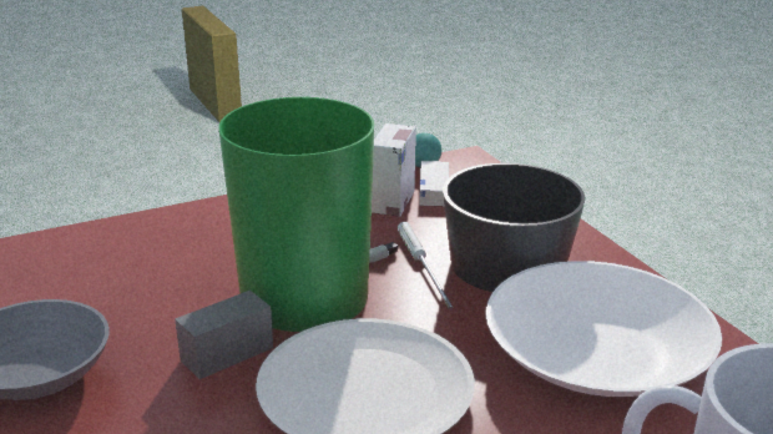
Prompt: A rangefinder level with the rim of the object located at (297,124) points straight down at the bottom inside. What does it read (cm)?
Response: 14.7 centimeters

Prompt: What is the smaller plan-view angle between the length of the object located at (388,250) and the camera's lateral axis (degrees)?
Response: 37°

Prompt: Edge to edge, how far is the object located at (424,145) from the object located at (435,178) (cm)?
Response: 0.5 centimeters

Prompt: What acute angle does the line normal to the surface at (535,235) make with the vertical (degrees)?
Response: 84°

